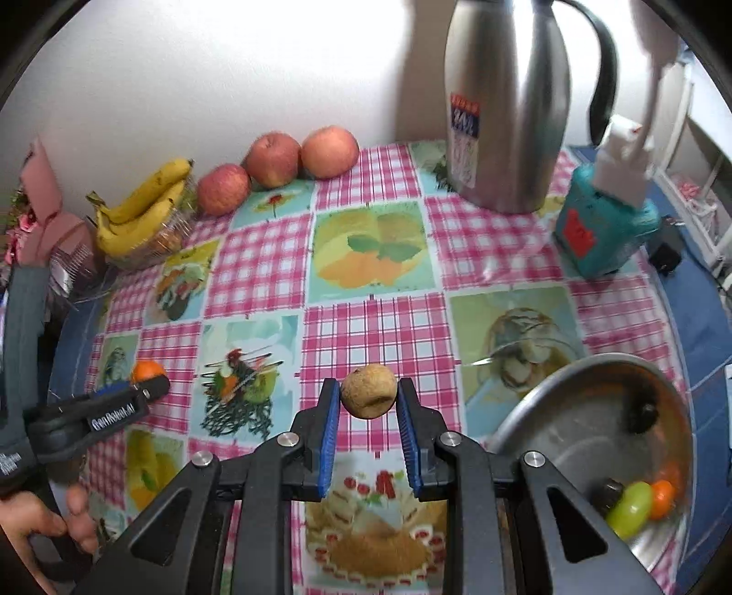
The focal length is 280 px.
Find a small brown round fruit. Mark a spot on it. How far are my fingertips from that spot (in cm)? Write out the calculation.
Where the fingertips would meet: at (366, 392), depth ~ 12.9 cm
Small brown round fruit: at (368, 389), depth ~ 11.2 cm
Ahead = object depth - fingertip depth = 11.2 - 12.9 = -1.7 cm
Right of the fingertips ~ 0.0 cm
Down from the fingertips ~ -0.6 cm
Distance = sqrt(ahead**2 + right**2 + down**2) = sqrt((-1.7)**2 + 0.0**2 + (-0.6)**2) = 1.8 cm
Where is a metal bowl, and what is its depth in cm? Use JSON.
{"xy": [540, 407], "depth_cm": 15.4}
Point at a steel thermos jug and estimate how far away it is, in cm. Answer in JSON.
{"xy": [508, 105], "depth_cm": 16.0}
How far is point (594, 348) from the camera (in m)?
0.179
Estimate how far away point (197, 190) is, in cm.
30.7
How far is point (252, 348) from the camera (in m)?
0.243
